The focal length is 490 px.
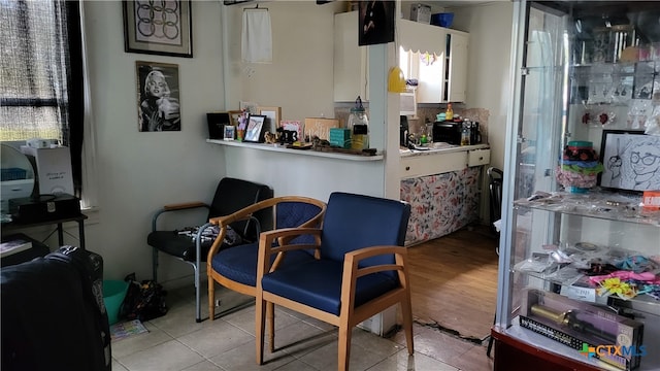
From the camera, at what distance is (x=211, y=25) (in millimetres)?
3592

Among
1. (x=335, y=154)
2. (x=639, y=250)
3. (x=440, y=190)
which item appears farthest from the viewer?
(x=440, y=190)

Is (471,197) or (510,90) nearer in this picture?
(510,90)

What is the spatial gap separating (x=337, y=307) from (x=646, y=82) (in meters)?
1.57

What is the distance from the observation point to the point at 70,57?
2.95 meters

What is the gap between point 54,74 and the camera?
292 cm

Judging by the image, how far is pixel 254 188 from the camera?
3.45m

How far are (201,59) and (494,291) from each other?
2.69m

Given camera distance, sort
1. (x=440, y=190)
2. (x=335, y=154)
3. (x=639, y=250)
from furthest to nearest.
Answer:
1. (x=440, y=190)
2. (x=335, y=154)
3. (x=639, y=250)

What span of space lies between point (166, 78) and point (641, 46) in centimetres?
277

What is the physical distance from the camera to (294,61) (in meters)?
4.38

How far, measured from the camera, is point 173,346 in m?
2.74

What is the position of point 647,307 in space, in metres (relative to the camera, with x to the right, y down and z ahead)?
(1.30, 0.50, 2.01)

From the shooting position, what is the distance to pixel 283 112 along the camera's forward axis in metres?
4.32

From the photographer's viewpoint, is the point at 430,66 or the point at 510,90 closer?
the point at 510,90

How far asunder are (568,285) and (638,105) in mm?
786

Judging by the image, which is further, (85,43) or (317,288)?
(85,43)

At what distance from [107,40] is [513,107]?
8.10ft

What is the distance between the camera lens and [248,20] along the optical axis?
354 centimetres

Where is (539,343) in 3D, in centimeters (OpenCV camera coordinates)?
(89, 67, 208)

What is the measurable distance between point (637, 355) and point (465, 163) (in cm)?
323

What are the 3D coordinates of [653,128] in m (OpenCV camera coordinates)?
(1.27, -0.23, 1.94)

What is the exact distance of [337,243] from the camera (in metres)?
2.71
